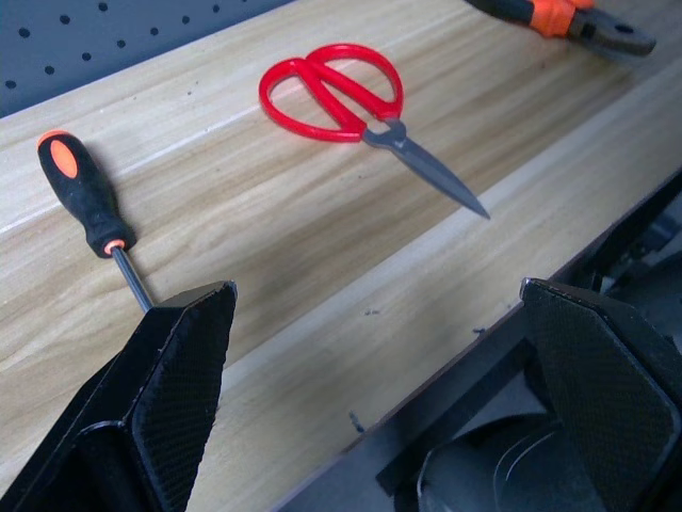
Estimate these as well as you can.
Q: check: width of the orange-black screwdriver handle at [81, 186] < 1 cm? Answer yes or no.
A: no
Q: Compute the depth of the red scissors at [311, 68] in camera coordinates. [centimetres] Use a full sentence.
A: The distance from the camera to the red scissors at [311, 68] is 27.0 cm.
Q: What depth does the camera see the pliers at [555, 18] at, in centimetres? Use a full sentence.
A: The camera is separated from the pliers at [555, 18] by 28.0 cm.
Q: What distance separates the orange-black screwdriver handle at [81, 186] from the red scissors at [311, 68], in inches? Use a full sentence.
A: The 3D distance between the orange-black screwdriver handle at [81, 186] and the red scissors at [311, 68] comes to 6.0 in.
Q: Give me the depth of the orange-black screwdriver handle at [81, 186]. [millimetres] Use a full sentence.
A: Relative to the camera, the orange-black screwdriver handle at [81, 186] sits at a depth of 211 mm.
